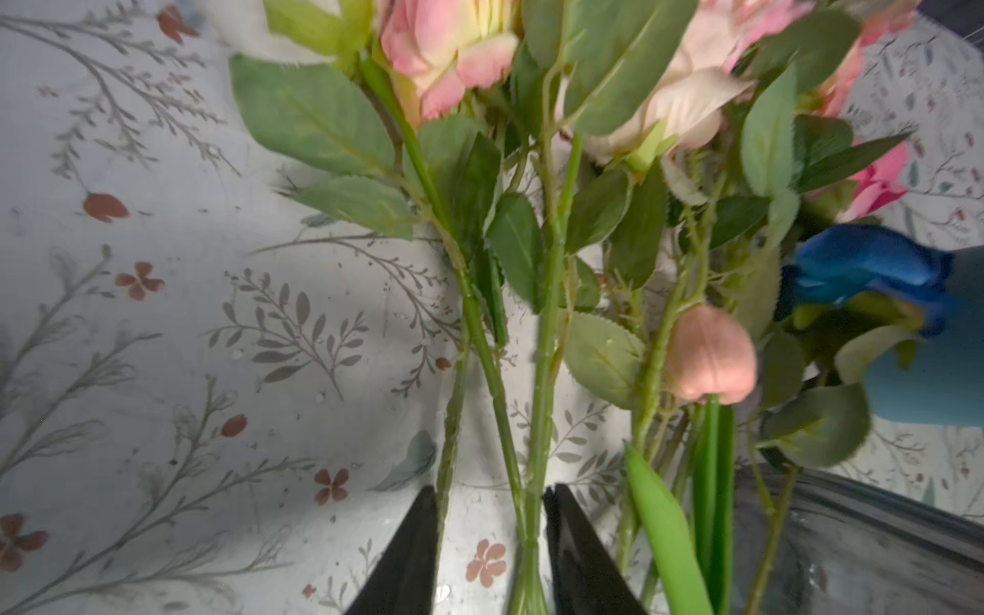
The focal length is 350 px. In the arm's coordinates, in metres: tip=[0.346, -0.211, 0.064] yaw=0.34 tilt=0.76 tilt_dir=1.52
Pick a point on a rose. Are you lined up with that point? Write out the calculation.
Rose: pixel (449, 41)
Where the gripper would land, going straight down: (450, 465)
Error right in the image ~ -0.017 m
Error up in the image ~ 0.139 m
Image right, in the arm's axes = (cos(yaw), sin(yaw)) = (cos(0.34), sin(0.34)) = (0.943, 0.333)
Image up, in the arm's axes = (-sin(yaw), cos(yaw)) = (-0.333, 0.943)
Move = error right * image right + error up * image up = -0.017 * (0.943, 0.333) + 0.139 * (-0.333, 0.943) = (-0.062, 0.125) m
Target = tip + move = (0.346, -0.211) + (-0.062, 0.125) = (0.284, -0.086) m
Distance to move = sqrt((-0.062)**2 + 0.125**2) = 0.140 m
Lined up (within 0.02 m)? 0.140 >= 0.02, so no
